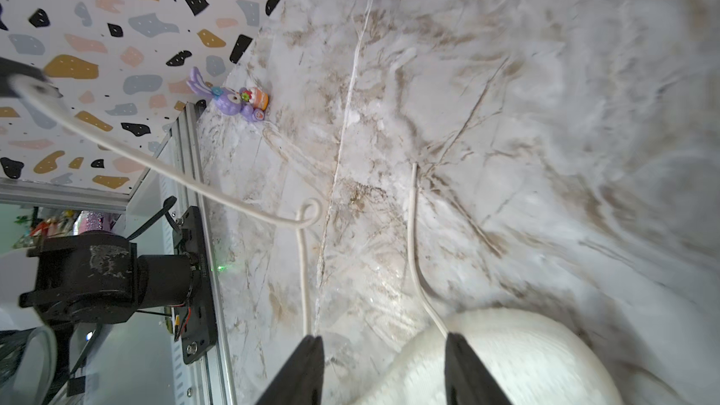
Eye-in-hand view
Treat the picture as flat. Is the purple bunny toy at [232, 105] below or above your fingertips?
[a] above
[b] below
a

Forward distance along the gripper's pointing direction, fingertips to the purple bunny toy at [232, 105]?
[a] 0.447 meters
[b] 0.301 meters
b

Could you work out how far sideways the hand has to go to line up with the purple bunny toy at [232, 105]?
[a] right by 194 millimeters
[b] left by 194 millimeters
b

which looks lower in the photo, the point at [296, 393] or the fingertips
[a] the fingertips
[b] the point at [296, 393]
b

